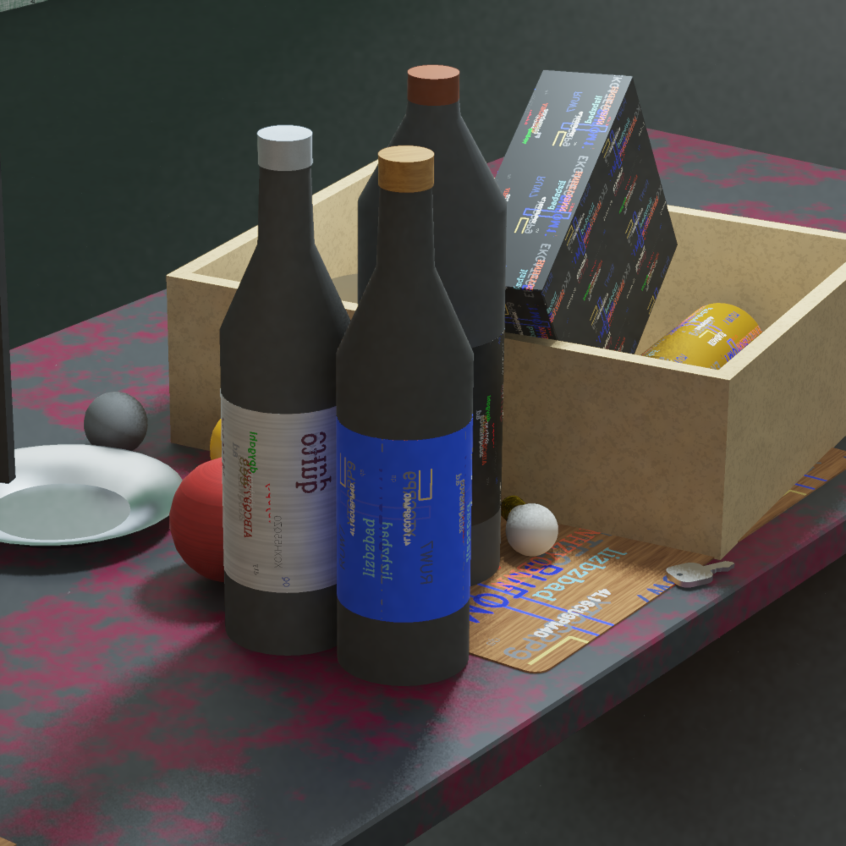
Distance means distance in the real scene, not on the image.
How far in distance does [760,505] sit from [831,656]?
140.7 cm

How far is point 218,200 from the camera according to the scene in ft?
15.52

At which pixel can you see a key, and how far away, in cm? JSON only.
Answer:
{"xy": [695, 573], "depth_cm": 177.4}

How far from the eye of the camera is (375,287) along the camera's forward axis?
1579 mm

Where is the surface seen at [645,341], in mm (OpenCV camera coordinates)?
(161, -59, 2108)

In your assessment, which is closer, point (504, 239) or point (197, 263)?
point (504, 239)

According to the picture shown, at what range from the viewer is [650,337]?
6.906 feet

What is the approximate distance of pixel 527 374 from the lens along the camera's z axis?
1.82 m

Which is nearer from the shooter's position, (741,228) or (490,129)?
(741,228)

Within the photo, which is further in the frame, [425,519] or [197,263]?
[197,263]

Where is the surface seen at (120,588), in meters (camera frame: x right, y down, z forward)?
(-0.183, 0.100, 1.759)

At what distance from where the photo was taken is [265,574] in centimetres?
165.7

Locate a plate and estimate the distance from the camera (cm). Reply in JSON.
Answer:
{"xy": [83, 495], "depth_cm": 187.9}

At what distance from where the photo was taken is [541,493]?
1849 millimetres

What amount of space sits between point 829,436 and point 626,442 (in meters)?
0.21

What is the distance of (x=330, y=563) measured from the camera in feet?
5.46

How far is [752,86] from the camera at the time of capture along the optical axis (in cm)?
539.6

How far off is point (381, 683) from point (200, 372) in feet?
1.22

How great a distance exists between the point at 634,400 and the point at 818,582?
165.5 cm
